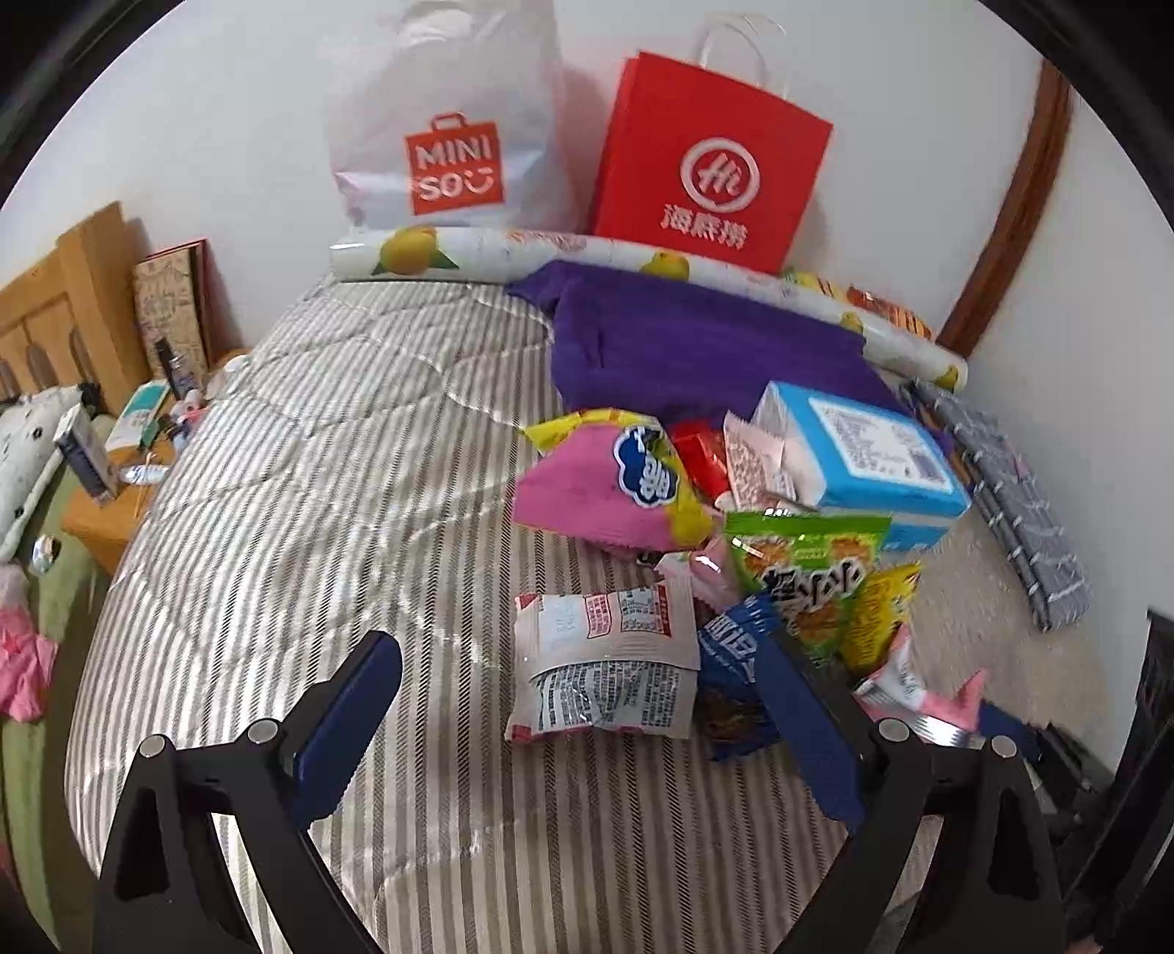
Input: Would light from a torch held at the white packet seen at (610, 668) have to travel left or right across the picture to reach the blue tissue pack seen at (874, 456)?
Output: Right
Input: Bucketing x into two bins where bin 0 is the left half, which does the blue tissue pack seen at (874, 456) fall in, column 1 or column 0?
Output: Column 1
